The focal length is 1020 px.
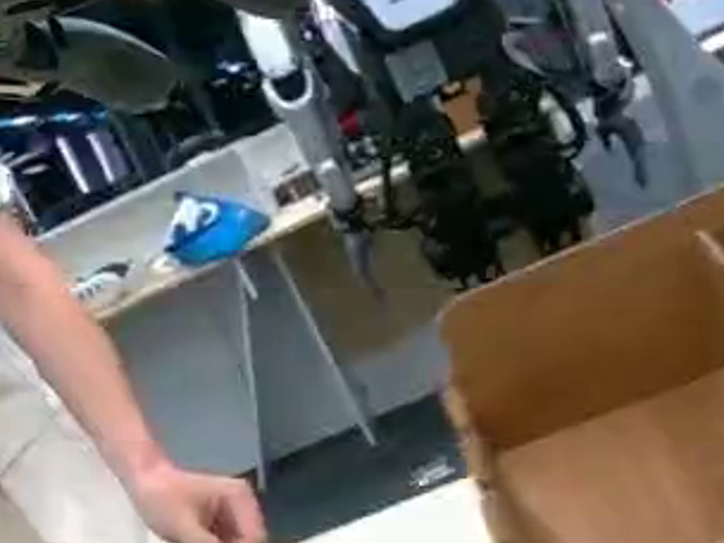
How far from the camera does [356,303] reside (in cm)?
270.2

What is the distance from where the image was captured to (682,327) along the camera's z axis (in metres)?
0.358

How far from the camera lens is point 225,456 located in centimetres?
277.4

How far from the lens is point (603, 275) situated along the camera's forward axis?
0.355m

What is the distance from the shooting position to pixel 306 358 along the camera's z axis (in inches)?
107.30

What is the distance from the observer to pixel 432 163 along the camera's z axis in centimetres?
198.2

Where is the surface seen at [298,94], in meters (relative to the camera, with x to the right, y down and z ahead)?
(-0.123, -0.327, 1.944)

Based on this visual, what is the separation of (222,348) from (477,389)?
2353 millimetres

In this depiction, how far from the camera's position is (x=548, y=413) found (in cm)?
36.5

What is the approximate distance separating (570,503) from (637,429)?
0.036 metres

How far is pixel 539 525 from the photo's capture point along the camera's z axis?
1.112 feet

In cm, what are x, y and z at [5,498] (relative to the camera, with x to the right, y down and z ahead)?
(-30.6, 19.5, 84.2)

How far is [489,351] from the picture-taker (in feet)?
1.182

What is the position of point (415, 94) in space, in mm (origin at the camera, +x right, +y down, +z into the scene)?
(95, -327, 1960)
